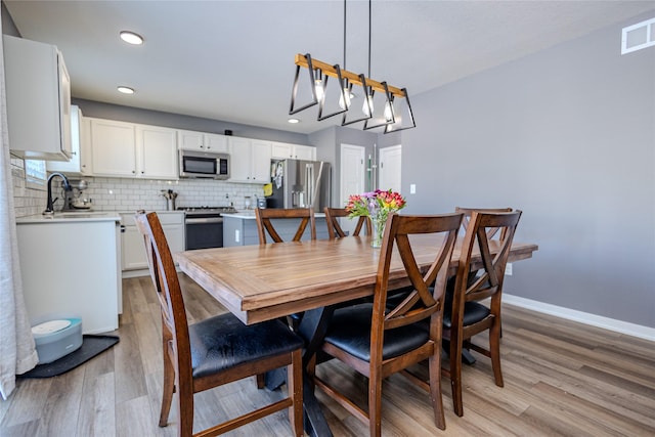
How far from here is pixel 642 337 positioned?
2.37 meters

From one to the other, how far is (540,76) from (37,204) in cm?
466

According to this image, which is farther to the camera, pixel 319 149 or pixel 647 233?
pixel 319 149

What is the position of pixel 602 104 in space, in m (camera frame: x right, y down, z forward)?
(2.23, -0.92, 2.55)

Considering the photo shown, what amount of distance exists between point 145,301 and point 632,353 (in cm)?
402

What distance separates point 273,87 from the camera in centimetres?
370

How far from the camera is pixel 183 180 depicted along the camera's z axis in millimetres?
4895

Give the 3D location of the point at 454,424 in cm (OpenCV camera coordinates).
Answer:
(58, 94, 143)

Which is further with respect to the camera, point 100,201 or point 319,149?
point 319,149

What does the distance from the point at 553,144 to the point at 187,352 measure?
3.27m

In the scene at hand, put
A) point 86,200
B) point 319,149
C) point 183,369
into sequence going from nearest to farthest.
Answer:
point 183,369 < point 86,200 < point 319,149

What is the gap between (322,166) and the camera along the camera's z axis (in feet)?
17.8

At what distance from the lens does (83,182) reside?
3.92m

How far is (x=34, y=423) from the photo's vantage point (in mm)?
1404

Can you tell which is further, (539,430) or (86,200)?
(86,200)

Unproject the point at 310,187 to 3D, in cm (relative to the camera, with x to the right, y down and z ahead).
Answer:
(-29, -52, 532)

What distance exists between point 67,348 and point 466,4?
3480 mm

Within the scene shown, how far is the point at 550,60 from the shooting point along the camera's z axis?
2822mm

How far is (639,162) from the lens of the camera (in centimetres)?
238

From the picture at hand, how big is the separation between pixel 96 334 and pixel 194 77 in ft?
8.63

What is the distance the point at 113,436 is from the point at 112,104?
4366 mm

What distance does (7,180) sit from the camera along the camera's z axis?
1632 millimetres

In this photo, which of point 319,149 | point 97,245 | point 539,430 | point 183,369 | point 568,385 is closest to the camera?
point 183,369
